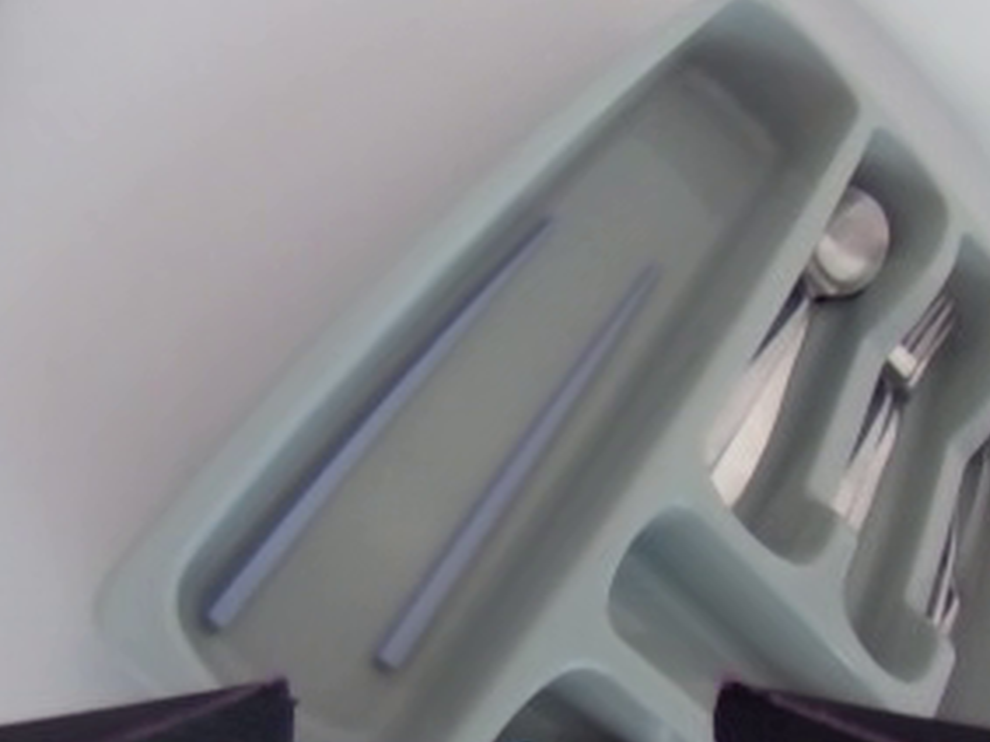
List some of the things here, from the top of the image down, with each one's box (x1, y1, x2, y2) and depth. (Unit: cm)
1. silver spoon: [703, 186, 892, 504]; 32.0 cm
2. gray chopstick: [203, 217, 553, 630]; 21.2 cm
3. gray chopstick: [374, 266, 658, 672]; 20.9 cm
4. silver fork: [833, 294, 959, 528]; 33.3 cm

